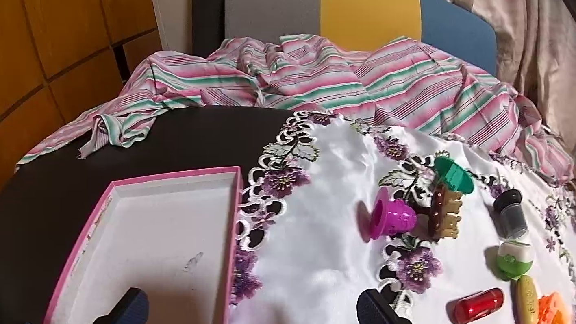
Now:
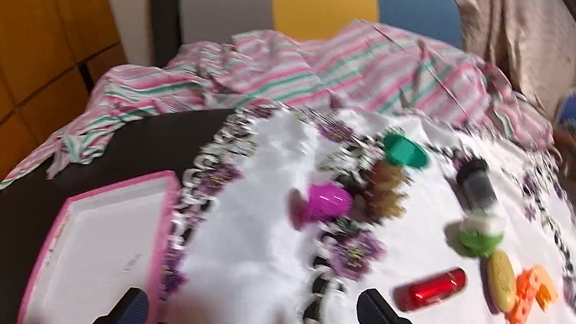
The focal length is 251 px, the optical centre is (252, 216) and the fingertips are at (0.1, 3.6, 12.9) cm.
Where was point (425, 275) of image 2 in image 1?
[472, 293]
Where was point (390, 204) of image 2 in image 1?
[447, 225]
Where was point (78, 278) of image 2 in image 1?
[123, 272]
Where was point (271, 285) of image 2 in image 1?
[346, 294]
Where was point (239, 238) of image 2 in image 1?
[313, 244]
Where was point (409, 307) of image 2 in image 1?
[461, 321]
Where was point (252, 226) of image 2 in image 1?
[324, 233]
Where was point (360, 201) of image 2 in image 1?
[423, 220]
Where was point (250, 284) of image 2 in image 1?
[326, 291]
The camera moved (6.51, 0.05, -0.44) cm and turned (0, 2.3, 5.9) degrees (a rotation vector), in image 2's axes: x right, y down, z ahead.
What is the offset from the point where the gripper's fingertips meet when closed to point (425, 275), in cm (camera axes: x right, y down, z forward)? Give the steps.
Same point in image 1: (472, 293)
Lens distortion: too large to triangulate
Depth by eye ≈ 19.4 cm
Right of the camera ≈ 16.7 cm
Down from the camera ≈ 5.7 cm
From the fingertips = (right, down, depth) − fingertips = (16.7, 5.7, 19.4) − (0.1, 3.6, 12.9) = (16.6, 2.1, 6.5) cm
Would the fingertips close on that exact spot? no
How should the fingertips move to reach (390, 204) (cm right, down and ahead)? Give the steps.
Same point in image 1: (447, 225)
Lens distortion: too large to triangulate
Depth by eye ≈ 21.6 cm
Right of the camera ≈ 13.4 cm
Down from the camera ≈ -1.1 cm
From the fingertips = (right, down, depth) − fingertips = (13.4, -1.1, 21.6) − (0.1, 3.6, 12.9) = (13.3, -4.7, 8.7) cm
Would the fingertips close on that exact spot? no
